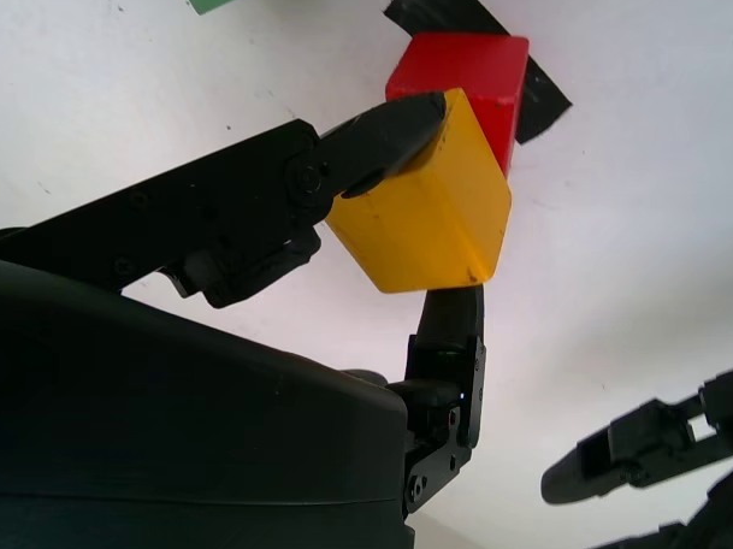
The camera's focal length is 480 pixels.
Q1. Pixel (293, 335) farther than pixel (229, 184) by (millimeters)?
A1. 366 mm

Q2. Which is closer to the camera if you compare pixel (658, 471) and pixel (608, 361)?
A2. Pixel (658, 471)

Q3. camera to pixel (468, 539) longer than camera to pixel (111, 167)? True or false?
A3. True

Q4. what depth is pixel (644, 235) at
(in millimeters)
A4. 238 mm

